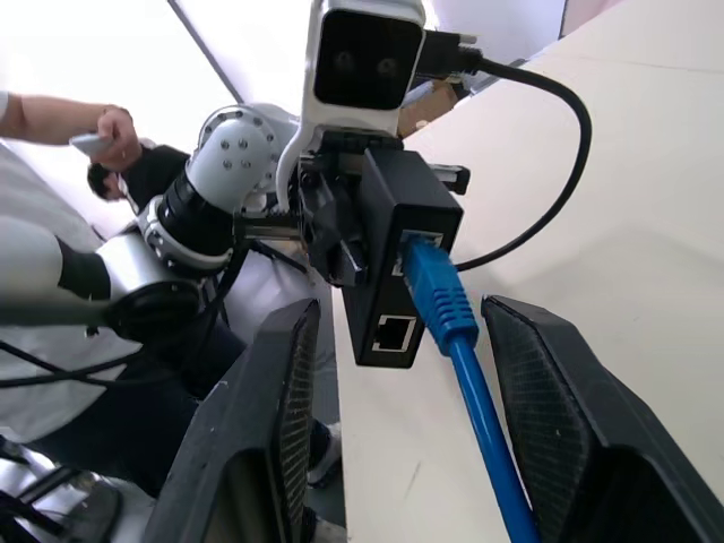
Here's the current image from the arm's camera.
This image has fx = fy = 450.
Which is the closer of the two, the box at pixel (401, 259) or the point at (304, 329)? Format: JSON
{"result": "point at (304, 329)"}

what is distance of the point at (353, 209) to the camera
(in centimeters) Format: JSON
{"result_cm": 15.9}

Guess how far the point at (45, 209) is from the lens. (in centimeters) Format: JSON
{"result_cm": 76.1}

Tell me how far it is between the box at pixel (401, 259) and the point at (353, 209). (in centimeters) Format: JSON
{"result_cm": 3.4}

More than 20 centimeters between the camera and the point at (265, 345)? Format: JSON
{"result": false}

